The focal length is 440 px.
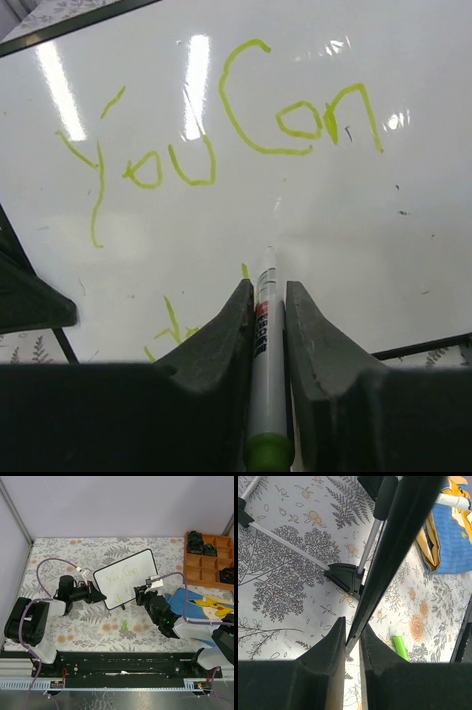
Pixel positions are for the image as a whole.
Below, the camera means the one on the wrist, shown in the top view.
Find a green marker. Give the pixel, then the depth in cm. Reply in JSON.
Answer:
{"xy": [267, 345], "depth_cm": 11.0}

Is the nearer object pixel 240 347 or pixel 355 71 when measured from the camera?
pixel 240 347

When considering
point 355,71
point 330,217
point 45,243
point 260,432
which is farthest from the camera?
point 45,243

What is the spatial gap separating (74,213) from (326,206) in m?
0.133

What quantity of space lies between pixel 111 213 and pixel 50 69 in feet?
0.245

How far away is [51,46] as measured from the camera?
0.212m

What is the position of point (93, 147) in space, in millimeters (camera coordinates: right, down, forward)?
(-70, -44, 227)

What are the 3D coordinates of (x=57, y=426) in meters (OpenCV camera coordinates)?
(-0.013, 0.014, 0.032)

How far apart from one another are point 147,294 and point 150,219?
45 millimetres

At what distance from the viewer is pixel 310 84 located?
0.200 m

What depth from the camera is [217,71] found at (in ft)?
0.669

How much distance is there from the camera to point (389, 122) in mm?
200

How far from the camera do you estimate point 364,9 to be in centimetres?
18.4

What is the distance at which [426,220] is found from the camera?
0.212m

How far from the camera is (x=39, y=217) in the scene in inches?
9.69

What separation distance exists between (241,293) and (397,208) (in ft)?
0.385

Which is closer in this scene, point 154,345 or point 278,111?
point 278,111

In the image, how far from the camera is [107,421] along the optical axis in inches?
1.28
